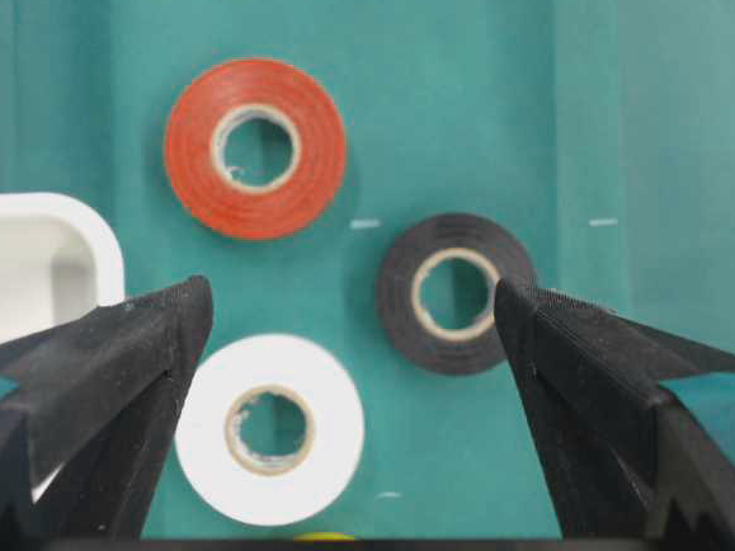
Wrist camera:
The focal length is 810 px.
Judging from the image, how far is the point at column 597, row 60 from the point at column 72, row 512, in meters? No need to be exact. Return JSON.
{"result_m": 0.31}

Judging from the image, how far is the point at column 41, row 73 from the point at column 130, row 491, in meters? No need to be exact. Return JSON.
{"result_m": 0.29}

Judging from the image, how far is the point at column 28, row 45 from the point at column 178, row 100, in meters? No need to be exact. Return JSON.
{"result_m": 0.08}

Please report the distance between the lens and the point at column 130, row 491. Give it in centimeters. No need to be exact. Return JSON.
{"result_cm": 13}

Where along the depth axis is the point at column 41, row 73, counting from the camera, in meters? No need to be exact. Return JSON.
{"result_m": 0.36}

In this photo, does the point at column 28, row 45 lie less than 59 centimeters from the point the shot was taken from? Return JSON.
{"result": true}

